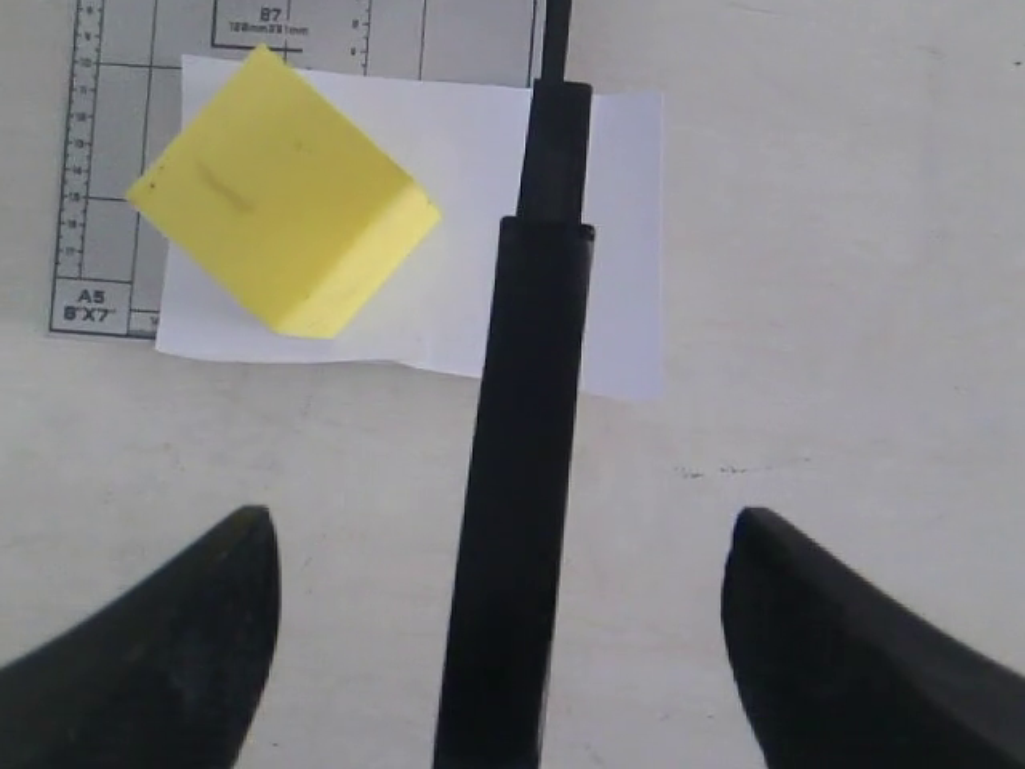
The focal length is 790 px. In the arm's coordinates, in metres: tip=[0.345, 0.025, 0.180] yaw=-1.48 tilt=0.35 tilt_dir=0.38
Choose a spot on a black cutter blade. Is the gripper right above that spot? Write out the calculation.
Black cutter blade: at (529, 483)
Spot straight below the gripper: (514, 535)
Offset right in the image: about 0.003 m
Offset up in the image: about 0.009 m
Image right, in the arm's axes = (cos(yaw), sin(yaw)) = (cos(-1.48), sin(-1.48)) = (0.091, -0.996)
Image up, in the arm's axes = (-sin(yaw), cos(yaw)) = (0.996, 0.091)
Move = offset right * image right + offset up * image up = 0.003 * (0.091, -0.996) + 0.009 * (0.996, 0.091) = (0.009, -0.002) m
Goal = tip + move = (0.345, 0.025) + (0.009, -0.002) = (0.354, 0.023) m
Distance to move = sqrt(0.009^2 + (-0.002)^2) = 0.009 m
Lined up (within 0.02 m)? 0.009 < 0.02, so yes
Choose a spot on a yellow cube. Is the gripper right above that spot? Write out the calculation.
Yellow cube: at (281, 193)
Spot straight below the gripper: (514, 535)
Offset right in the image: about -0.074 m
Offset up in the image: about 0.075 m
Image right, in the arm's axes = (cos(yaw), sin(yaw)) = (cos(-1.48), sin(-1.48)) = (0.091, -0.996)
Image up, in the arm's axes = (-sin(yaw), cos(yaw)) = (0.996, 0.091)
Move = offset right * image right + offset up * image up = -0.074 * (0.091, -0.996) + 0.075 * (0.996, 0.091) = (0.068, 0.081) m
Goal = tip + move = (0.345, 0.025) + (0.068, 0.081) = (0.413, 0.106) m
Distance to move = sqrt(0.068^2 + 0.081^2) = 0.106 m
Lined up (within 0.02 m)? 0.106 >= 0.02, so no
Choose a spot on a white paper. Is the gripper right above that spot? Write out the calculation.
White paper: at (625, 241)
Spot straight below the gripper: (514, 535)
Offset right in the image: about 0.027 m
Offset up in the image: about 0.069 m
Image right, in the arm's axes = (cos(yaw), sin(yaw)) = (cos(-1.48), sin(-1.48)) = (0.091, -0.996)
Image up, in the arm's axes = (-sin(yaw), cos(yaw)) = (0.996, 0.091)
Move = offset right * image right + offset up * image up = 0.027 * (0.091, -0.996) + 0.069 * (0.996, 0.091) = (0.071, -0.021) m
Goal = tip + move = (0.345, 0.025) + (0.071, -0.021) = (0.416, 0.004) m
Distance to move = sqrt(0.071^2 + (-0.021)^2) = 0.074 m
Lined up (within 0.02 m)? 0.074 >= 0.02, so no
